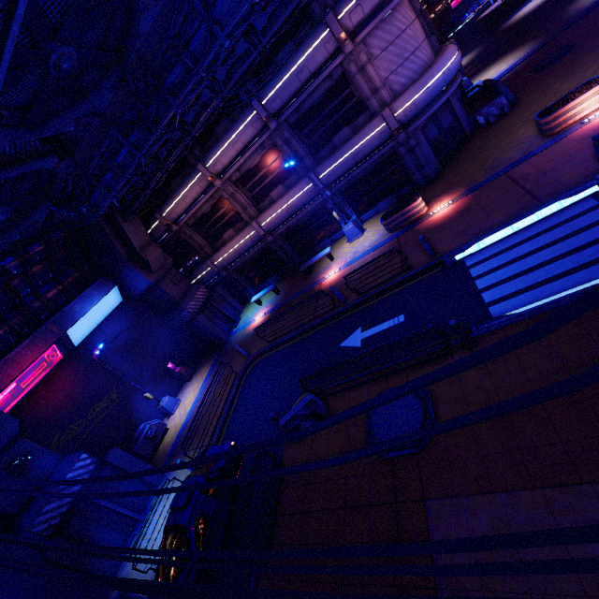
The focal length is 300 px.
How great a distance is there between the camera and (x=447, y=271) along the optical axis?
11195 millimetres

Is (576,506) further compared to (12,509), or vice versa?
(12,509)

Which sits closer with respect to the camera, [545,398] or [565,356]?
[545,398]

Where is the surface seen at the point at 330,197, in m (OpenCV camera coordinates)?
(1.95, -6.37, 18.62)

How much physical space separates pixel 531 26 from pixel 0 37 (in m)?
36.0

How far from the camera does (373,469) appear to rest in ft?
25.2

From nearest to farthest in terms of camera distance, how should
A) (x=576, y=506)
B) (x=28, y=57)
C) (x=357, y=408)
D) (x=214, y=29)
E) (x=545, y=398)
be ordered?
(x=545, y=398), (x=357, y=408), (x=576, y=506), (x=28, y=57), (x=214, y=29)

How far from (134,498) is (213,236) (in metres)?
16.3

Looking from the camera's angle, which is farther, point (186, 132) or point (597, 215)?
point (186, 132)

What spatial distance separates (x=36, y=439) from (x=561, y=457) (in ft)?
66.8

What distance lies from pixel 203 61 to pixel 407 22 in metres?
11.4

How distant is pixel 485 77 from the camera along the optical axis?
23.3 meters

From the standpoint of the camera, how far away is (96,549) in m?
2.41

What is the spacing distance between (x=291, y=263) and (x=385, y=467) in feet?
53.4

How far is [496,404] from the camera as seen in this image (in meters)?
0.99

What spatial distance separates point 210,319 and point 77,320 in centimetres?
771

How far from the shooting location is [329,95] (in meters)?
15.8

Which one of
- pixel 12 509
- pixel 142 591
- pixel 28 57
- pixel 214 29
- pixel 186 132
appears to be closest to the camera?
pixel 142 591

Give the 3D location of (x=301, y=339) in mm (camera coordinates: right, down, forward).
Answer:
(118, 2008, 15117)

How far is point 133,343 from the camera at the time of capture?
66.9ft

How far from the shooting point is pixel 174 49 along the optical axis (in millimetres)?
8922

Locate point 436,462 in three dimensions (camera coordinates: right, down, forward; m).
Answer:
(3.10, 3.70, 6.78)

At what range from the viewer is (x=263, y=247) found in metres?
21.9
